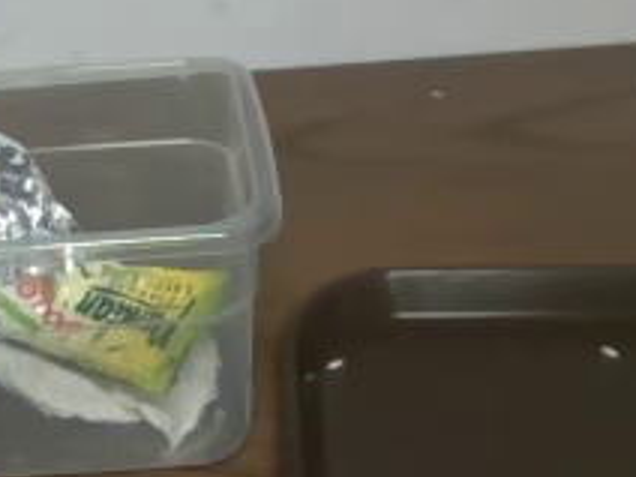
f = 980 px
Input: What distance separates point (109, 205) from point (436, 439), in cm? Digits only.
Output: 15.7
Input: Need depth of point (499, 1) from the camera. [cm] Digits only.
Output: 62.3
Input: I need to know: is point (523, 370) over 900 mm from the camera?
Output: nope
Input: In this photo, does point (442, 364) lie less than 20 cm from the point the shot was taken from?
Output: nope
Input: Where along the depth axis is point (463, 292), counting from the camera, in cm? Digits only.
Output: 40.5
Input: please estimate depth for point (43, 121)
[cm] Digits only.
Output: 37.2
